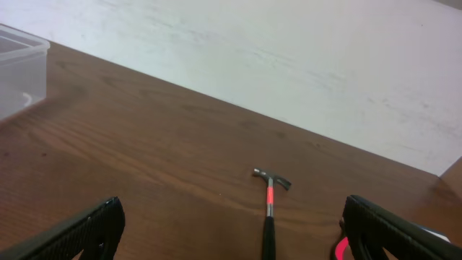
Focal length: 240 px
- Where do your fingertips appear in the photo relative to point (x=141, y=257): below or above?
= above
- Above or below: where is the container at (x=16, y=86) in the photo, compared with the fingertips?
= above
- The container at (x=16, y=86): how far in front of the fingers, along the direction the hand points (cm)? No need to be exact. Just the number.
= 25
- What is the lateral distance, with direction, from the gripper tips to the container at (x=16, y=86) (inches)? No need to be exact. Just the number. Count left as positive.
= 12
